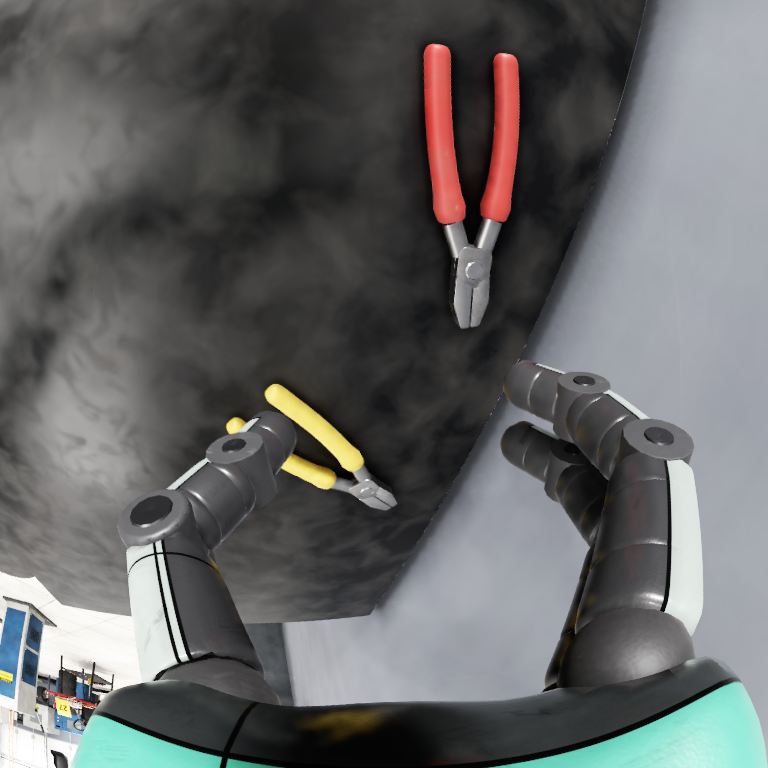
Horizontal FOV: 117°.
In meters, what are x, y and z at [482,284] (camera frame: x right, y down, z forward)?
(0.061, -0.062, 0.223)

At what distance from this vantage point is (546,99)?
168 mm

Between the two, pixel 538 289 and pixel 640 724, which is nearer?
pixel 640 724

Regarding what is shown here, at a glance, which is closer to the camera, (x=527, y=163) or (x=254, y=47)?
(x=254, y=47)

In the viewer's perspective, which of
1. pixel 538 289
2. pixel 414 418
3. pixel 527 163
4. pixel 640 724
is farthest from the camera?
pixel 414 418

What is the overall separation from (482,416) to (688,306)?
0.630ft

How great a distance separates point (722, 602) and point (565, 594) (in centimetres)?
12.6

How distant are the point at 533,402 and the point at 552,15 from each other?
23.4 cm

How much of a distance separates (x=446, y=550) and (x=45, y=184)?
1.560 feet

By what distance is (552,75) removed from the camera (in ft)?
0.518

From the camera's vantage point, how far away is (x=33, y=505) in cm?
25.1

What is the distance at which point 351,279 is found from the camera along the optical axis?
0.708 ft

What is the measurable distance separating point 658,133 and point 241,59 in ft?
0.829

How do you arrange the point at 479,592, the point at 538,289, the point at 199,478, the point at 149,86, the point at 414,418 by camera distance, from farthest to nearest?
the point at 479,592 > the point at 414,418 > the point at 538,289 > the point at 149,86 > the point at 199,478

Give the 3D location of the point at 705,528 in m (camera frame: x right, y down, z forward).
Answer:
(0.172, 0.077, 0.140)

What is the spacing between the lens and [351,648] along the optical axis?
70.6cm

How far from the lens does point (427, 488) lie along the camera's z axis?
1.185ft

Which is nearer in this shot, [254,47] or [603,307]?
[254,47]

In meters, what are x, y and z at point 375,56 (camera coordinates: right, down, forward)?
(-0.004, -0.166, 0.140)

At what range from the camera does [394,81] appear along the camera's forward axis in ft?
0.495

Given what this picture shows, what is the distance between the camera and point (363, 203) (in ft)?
0.623

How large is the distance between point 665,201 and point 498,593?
0.340m

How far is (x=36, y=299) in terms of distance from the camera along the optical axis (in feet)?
0.526
